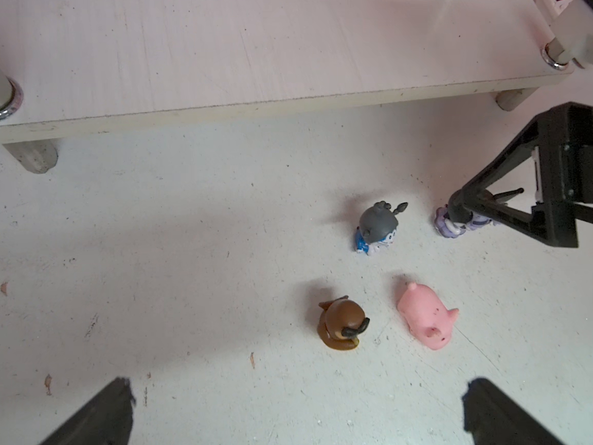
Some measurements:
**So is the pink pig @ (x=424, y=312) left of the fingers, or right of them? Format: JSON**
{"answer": "right"}

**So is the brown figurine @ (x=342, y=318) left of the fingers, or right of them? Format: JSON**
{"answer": "right"}

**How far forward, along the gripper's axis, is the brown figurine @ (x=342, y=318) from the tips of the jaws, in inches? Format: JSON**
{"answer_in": 4}

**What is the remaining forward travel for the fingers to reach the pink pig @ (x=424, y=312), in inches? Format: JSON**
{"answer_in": 5}

